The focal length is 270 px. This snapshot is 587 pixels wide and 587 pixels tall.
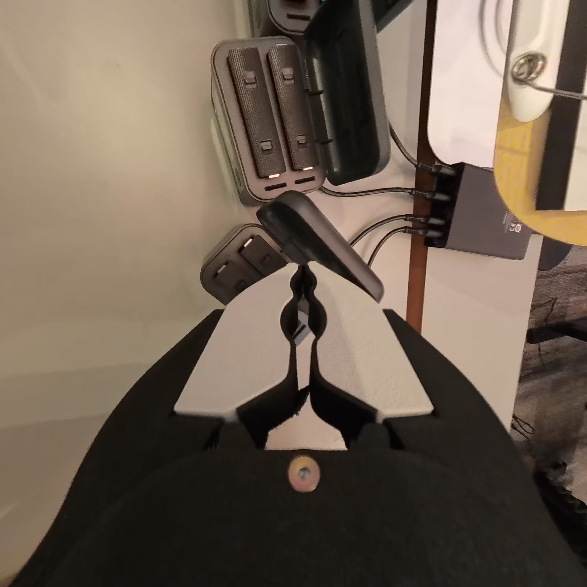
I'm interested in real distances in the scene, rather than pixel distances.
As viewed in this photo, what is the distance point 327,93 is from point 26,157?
17.1 centimetres

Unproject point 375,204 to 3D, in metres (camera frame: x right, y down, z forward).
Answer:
(0.069, -0.075, 0.220)

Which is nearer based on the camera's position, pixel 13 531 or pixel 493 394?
pixel 13 531

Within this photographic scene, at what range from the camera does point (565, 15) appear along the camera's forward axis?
0.344ft

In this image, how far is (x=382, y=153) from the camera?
11.9cm

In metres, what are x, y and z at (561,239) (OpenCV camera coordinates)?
(0.133, -0.027, 0.127)

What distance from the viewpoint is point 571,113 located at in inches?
4.39

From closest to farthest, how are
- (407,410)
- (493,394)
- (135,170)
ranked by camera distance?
1. (407,410)
2. (135,170)
3. (493,394)

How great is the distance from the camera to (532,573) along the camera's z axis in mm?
39

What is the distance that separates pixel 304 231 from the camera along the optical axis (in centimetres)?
12.9

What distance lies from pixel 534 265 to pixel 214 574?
386mm

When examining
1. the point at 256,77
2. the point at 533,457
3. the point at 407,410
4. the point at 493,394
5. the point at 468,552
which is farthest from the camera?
the point at 533,457

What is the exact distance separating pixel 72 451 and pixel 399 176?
12.62 inches

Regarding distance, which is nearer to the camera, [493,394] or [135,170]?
[135,170]

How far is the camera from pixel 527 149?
0.420ft

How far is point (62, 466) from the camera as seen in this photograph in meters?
0.20

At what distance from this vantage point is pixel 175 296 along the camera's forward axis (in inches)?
7.64

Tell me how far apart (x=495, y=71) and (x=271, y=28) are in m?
0.21

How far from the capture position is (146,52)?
0.512 ft

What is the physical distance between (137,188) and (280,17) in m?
0.12

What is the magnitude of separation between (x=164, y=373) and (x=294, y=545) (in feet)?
0.17

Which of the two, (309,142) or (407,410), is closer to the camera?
(407,410)

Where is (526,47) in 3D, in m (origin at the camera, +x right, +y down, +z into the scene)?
(0.099, -0.104, 0.106)
